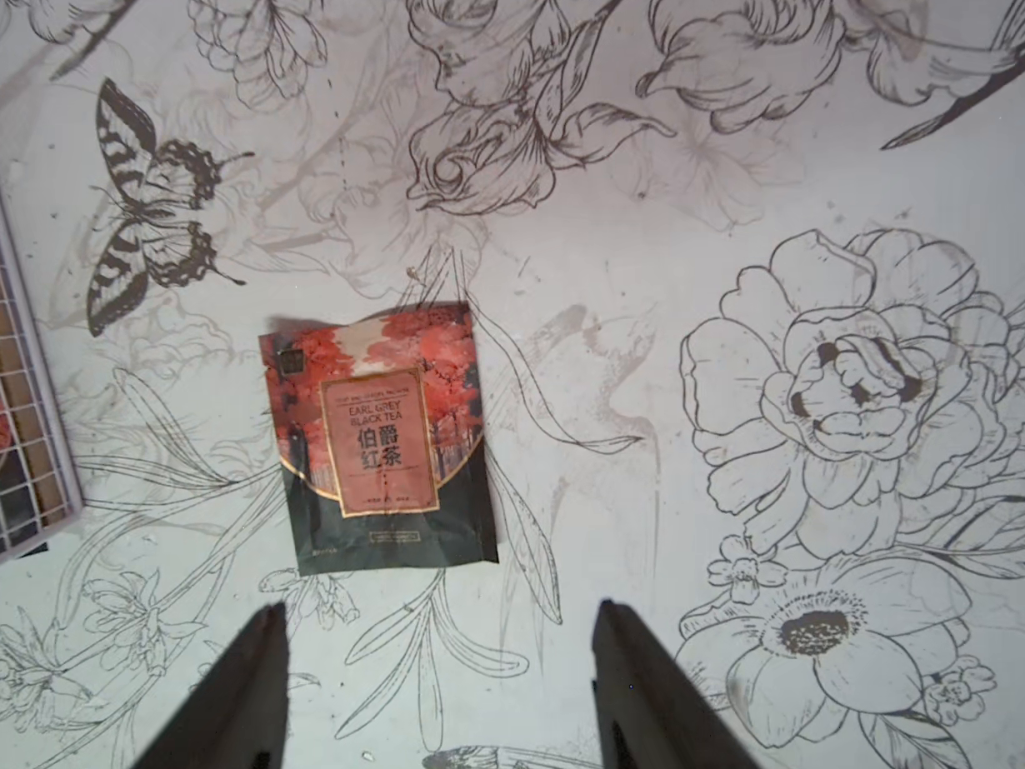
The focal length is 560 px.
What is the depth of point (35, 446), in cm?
21.8
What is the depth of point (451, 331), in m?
0.205
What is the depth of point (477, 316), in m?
0.206
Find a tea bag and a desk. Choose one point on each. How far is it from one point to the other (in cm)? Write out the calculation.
Tea bag: pixel (376, 440), depth ≈ 20.7 cm
Desk: pixel (694, 195), depth ≈ 19.5 cm
Difference in the image plane ≈ 13.8 cm
Depth difference = 20.7 - 19.5 = 1.2 cm
Distance = √(difference in the image plane² + depth difference²) = √(13.8² + 1.2²) = 13.9 cm
